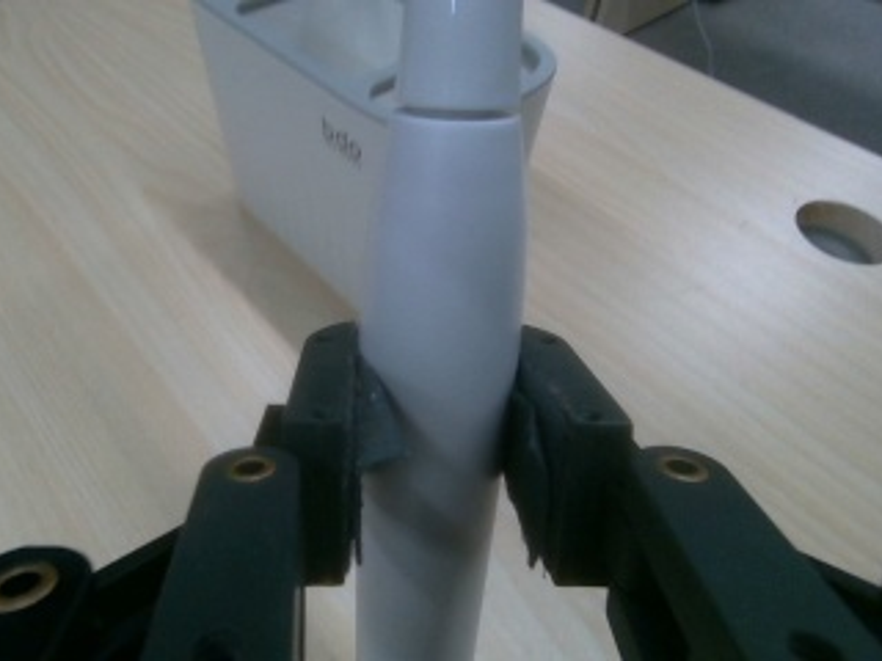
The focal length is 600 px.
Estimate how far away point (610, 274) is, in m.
0.301
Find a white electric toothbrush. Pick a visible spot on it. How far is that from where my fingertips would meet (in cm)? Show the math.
Where the fingertips would meet: at (421, 365), depth ≈ 11.2 cm
White electric toothbrush: at (445, 268), depth ≈ 8.1 cm
Ahead = object depth - fingertip depth = 8.1 - 11.2 = -3.1 cm
Right of the fingertips ≈ 0.1 cm
Down from the fingertips ≈ -1.5 cm
Distance = sqrt(ahead^2 + right^2 + down^2) = sqrt((-3.1)^2 + 0.1^2 + (-1.5)^2) = 3.4 cm
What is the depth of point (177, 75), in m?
0.404
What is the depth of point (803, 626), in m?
0.048
